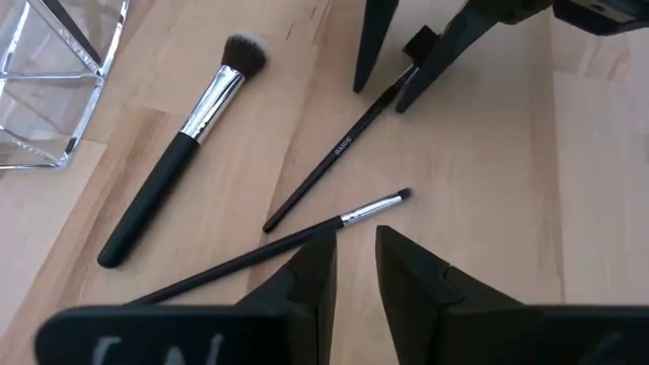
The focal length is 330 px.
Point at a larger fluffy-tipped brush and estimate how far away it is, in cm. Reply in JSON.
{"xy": [244, 54], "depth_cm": 18.2}
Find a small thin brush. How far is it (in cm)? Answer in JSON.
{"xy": [418, 49], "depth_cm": 19.5}
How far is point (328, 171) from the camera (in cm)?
16.4
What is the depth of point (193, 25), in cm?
20.0
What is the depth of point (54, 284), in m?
0.14
